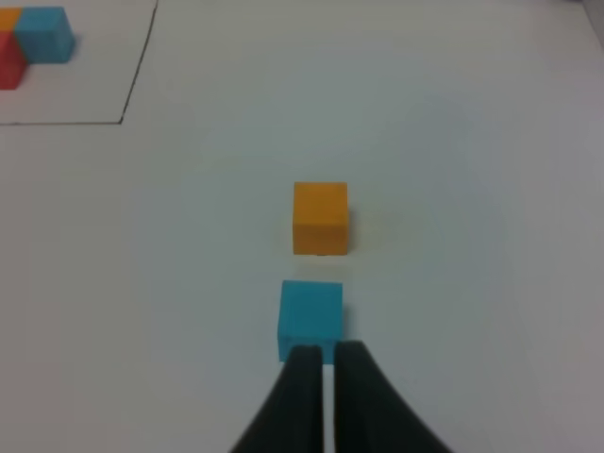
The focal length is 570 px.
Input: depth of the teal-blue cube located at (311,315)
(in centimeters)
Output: 37.0 cm
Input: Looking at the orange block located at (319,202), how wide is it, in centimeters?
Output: 3.9 cm
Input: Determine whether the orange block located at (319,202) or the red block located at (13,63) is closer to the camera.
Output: The orange block
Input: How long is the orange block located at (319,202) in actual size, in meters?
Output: 0.055 m
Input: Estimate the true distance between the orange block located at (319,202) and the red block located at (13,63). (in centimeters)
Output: 34.6 cm
